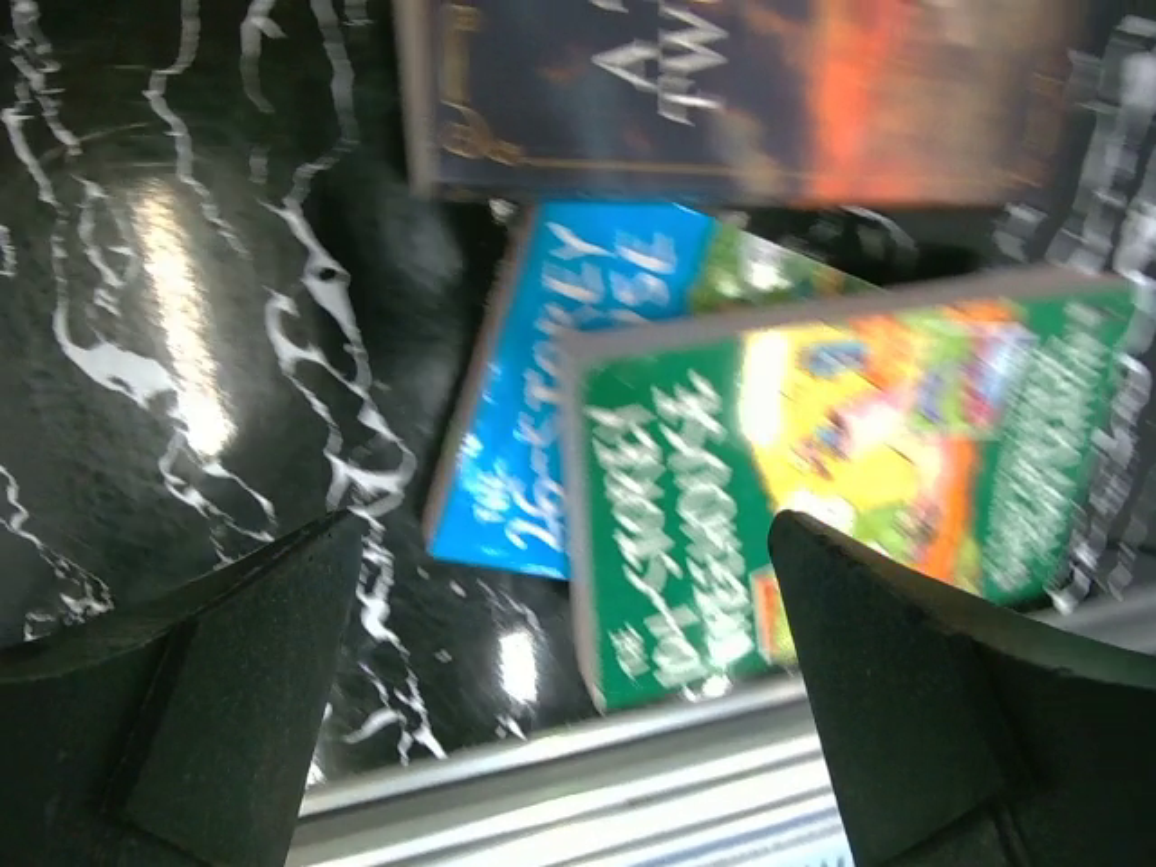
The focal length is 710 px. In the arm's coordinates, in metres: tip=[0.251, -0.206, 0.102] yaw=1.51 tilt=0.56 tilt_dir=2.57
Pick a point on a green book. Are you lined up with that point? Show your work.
Green book: at (925, 416)
Spot straight below the gripper: (502, 413)
Offset right in the picture ≈ 0.138 m
Offset up in the picture ≈ -0.005 m
Picture right, in the arm's axes = (cos(yaw), sin(yaw)) = (cos(1.51), sin(1.51)) = (0.061, 0.998)
Picture up, in the arm's axes = (-sin(yaw), cos(yaw)) = (-0.998, 0.061)
Move = offset right · picture right + offset up · picture up = 0.138 · (0.061, 0.998) + (-0.005) · (-0.998, 0.061) = (0.013, 0.137) m
Target = tip + move = (0.251, -0.206) + (0.013, 0.137) = (0.264, -0.069) m
Length of the move = √(0.013² + 0.137²) = 0.138 m
Lined up (within 0.02 m)? 0.138 ≥ 0.02, so no
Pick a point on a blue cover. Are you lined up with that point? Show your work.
Blue cover: at (604, 266)
Spot straight below the gripper: (502, 413)
Offset right in the picture ≈ 0.031 m
Offset up in the picture ≈ 0.044 m
Picture right, in the arm's axes = (cos(yaw), sin(yaw)) = (cos(1.51), sin(1.51)) = (0.061, 0.998)
Picture up, in the arm's axes = (-sin(yaw), cos(yaw)) = (-0.998, 0.061)
Move = offset right · picture right + offset up · picture up = 0.031 · (0.061, 0.998) + 0.044 · (-0.998, 0.061) = (-0.042, 0.034) m
Target = tip + move = (0.251, -0.206) + (-0.042, 0.034) = (0.209, -0.172) m
Length of the move = √((-0.042)² + 0.034²) = 0.054 m
Lined up (within 0.02 m)? 0.054 ≥ 0.02, so no
